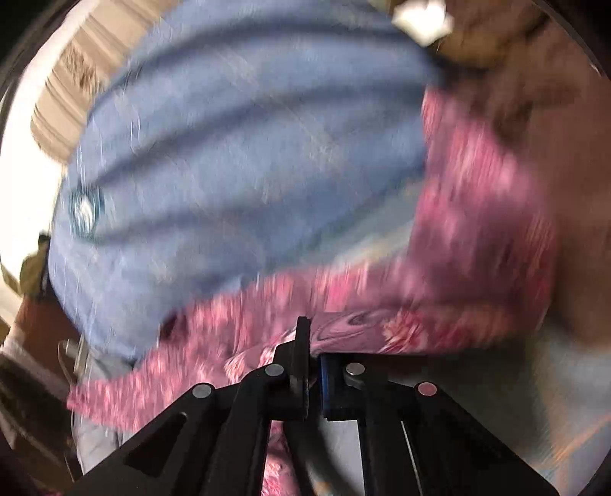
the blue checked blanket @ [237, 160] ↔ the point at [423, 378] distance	24.6 centimeters
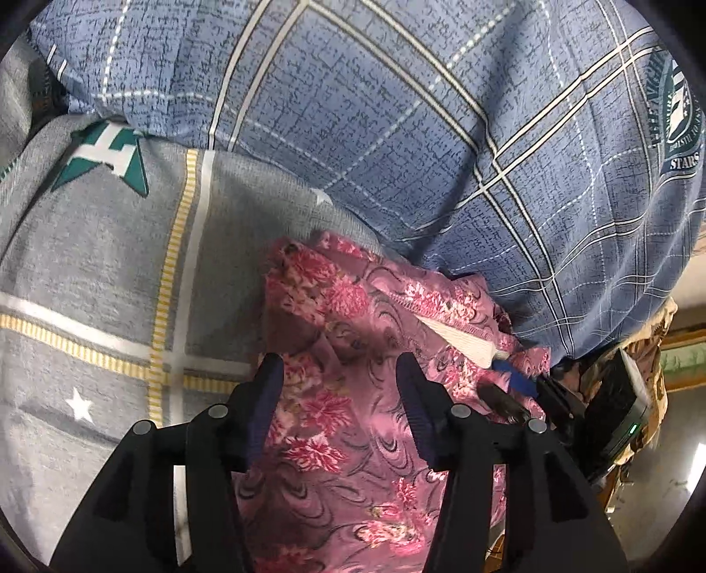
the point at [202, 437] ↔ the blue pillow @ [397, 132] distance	17.4 centimeters
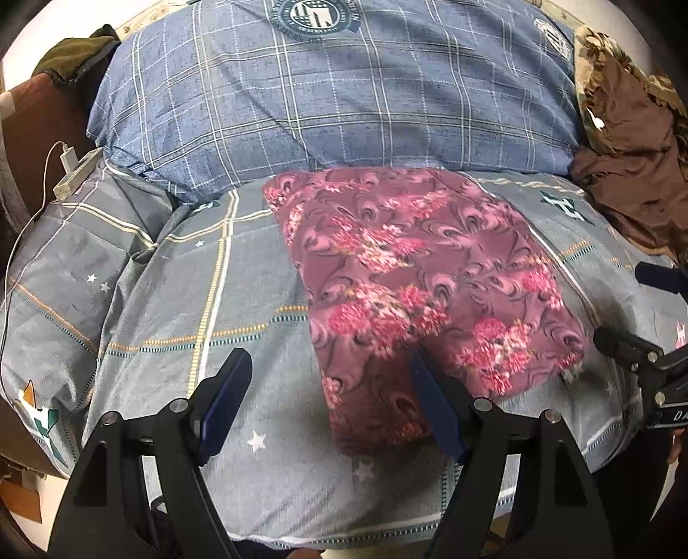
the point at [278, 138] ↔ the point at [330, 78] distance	15.3 centimeters
